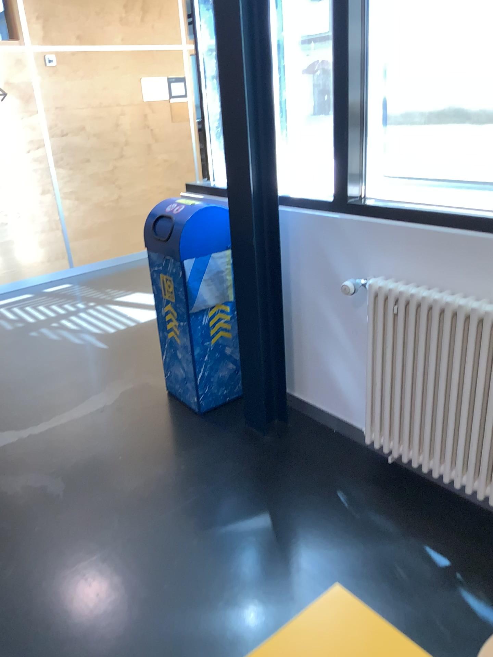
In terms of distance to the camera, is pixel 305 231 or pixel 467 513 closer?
pixel 467 513

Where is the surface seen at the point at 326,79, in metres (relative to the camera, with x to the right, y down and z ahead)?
(0.31, -0.93, 2.11)

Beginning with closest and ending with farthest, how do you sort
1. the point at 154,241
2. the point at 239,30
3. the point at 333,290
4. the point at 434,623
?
the point at 434,623 → the point at 239,30 → the point at 333,290 → the point at 154,241

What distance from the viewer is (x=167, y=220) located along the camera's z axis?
8.56 ft

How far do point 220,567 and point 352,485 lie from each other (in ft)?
2.21

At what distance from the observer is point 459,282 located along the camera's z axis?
1930mm

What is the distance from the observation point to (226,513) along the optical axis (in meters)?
2.19

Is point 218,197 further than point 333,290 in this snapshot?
Yes

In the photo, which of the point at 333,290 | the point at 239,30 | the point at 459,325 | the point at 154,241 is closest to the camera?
the point at 459,325

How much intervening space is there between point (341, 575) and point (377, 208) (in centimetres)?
137

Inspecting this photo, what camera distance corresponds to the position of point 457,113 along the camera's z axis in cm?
200

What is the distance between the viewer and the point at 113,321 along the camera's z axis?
4352 mm

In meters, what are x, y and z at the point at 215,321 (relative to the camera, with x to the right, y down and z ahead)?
(-0.15, 0.00, 2.82)

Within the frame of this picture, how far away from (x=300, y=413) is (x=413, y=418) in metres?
0.78

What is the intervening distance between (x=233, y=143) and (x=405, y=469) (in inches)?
61.3

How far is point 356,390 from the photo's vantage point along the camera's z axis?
2473mm

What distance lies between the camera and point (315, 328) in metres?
2.61

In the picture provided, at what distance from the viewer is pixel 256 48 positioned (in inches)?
84.6

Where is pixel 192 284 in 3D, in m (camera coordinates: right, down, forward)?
(-0.26, -0.18, 2.66)

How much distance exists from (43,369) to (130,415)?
36.6 inches

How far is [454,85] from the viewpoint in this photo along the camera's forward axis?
1963mm

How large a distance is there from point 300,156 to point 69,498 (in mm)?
1756

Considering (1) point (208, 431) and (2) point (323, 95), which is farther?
(1) point (208, 431)
